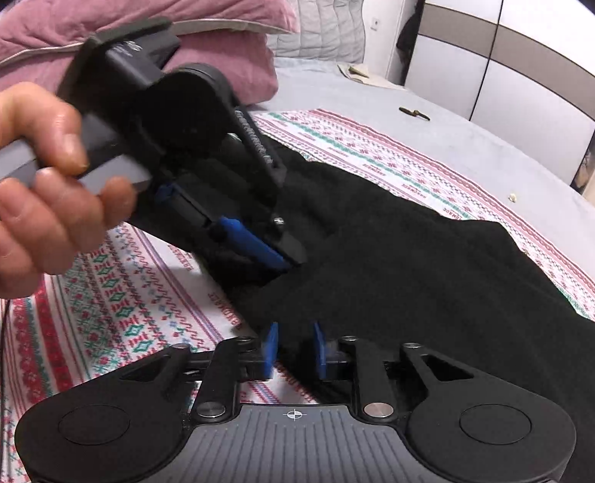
Input: Quick one: the spot at pixel x=491, y=97 nearer the lens than the cloth at x=115, y=283? (Y/N)
Output: N
Input: Is the grey bed at x=487, y=145 in excess of 50 cm from the lens? (Y/N)
Output: Y
Input: The pants at x=429, y=268 to the grey bed at x=487, y=145, how far?
Output: 82.6 cm
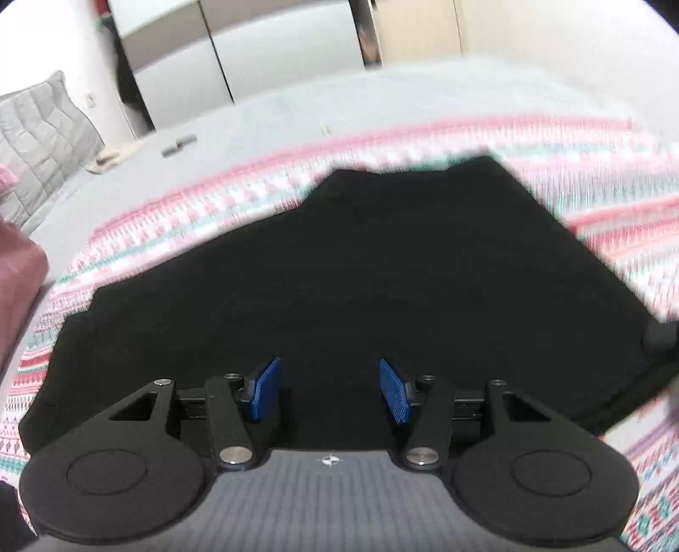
Input: Quick one: the spot at pixel x=439, y=474 nearer the lens than the grey bed sheet at x=296, y=111? (Y/N)
Output: Y
Input: Is the spot at pixel x=374, y=302 in excess of 32 cm from the lens? (Y/N)
Output: N
Input: The spot at pixel x=345, y=50 to the grey bed sheet at x=296, y=111, how far?
Output: 126.7 cm
